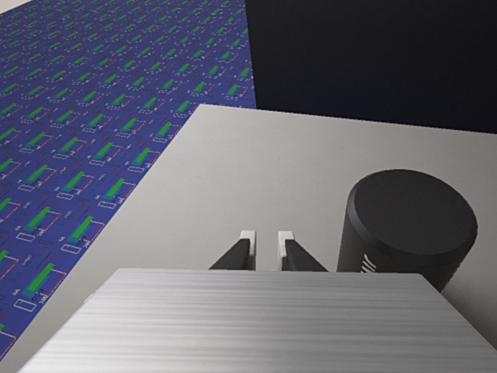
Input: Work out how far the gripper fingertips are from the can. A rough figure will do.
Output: 84 mm
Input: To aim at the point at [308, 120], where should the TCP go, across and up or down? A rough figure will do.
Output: right by 59 mm, up by 61 mm
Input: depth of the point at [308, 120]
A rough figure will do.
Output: 455 mm
